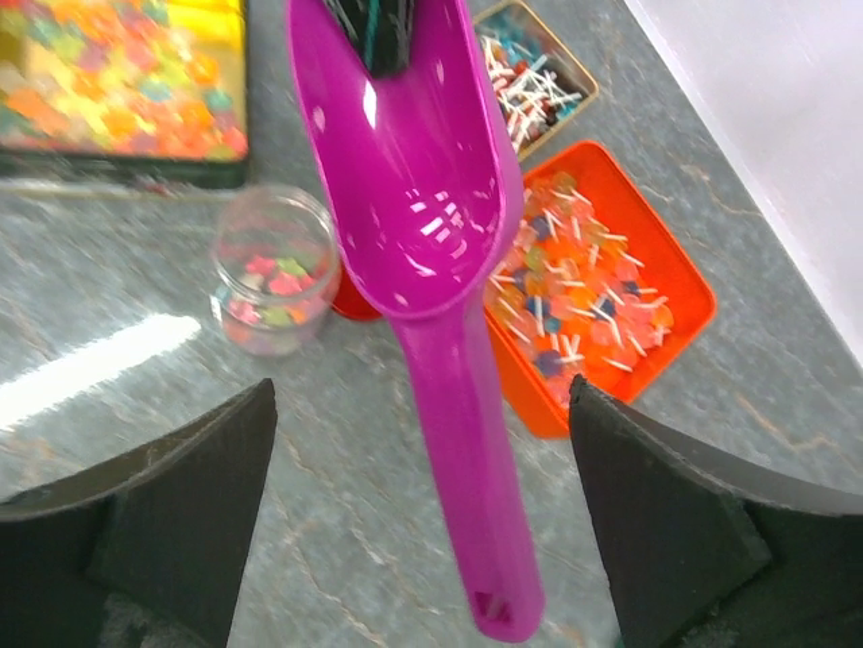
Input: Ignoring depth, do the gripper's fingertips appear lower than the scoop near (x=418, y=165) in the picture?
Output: yes
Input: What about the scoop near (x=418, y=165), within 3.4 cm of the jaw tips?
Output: no
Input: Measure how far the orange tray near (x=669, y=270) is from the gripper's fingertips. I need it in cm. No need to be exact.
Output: 38 cm
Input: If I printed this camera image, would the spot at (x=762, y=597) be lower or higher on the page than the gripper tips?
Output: lower
